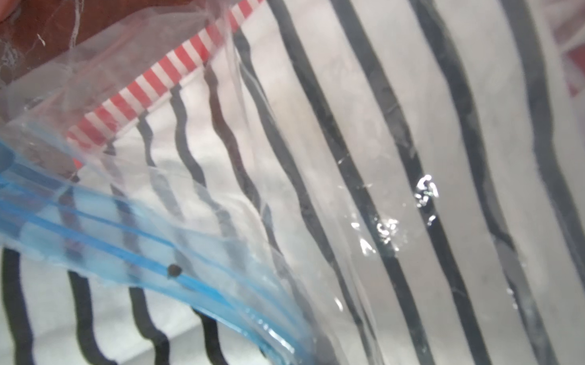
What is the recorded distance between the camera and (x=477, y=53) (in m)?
0.086

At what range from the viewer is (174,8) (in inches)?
6.75

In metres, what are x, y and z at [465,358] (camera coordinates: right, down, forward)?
(0.071, 0.068, 0.102)

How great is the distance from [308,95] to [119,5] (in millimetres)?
169

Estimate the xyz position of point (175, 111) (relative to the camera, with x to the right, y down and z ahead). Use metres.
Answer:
(-0.056, -0.032, 0.136)

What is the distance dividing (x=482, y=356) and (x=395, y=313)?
3.8cm

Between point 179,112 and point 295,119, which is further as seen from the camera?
point 179,112

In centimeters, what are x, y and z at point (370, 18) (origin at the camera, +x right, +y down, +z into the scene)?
(2.8, -5.5, 9.7)

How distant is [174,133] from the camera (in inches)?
5.08

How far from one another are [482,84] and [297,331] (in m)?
0.097

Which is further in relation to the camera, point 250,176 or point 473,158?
point 250,176

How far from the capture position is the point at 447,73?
8.9cm

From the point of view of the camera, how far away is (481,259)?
0.335 ft

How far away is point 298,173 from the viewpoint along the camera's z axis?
0.110m

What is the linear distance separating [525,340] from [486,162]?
0.071 meters

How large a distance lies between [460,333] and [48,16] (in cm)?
33.4

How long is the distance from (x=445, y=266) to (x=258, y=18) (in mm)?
126

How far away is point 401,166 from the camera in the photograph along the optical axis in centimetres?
9.7

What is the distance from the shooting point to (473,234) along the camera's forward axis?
10.0cm

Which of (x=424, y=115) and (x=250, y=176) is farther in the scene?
(x=250, y=176)

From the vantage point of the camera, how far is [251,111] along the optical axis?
117mm
